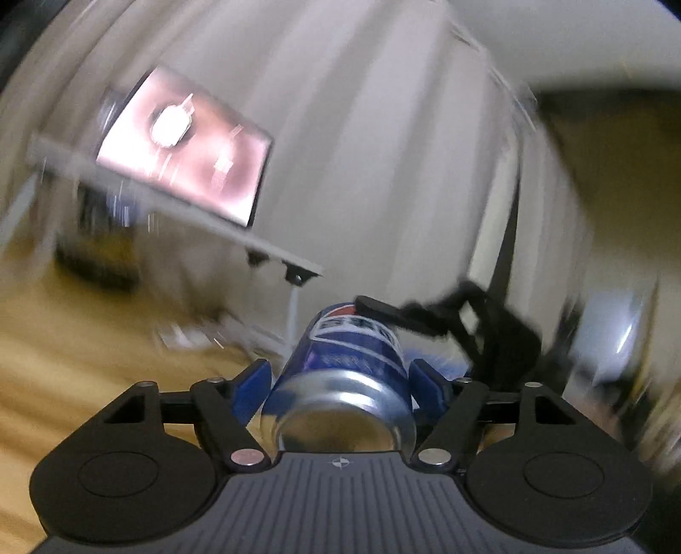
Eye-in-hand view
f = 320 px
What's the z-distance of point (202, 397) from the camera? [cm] Approx. 8.6 centimeters.
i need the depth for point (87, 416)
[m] Approx. 0.191 meters.
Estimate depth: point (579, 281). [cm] Approx. 186.5 centimeters.
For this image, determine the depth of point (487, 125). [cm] Approx. 108.0 centimeters.
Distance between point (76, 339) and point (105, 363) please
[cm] Approx. 6.2 centimeters.
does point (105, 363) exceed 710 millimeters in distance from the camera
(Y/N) N.
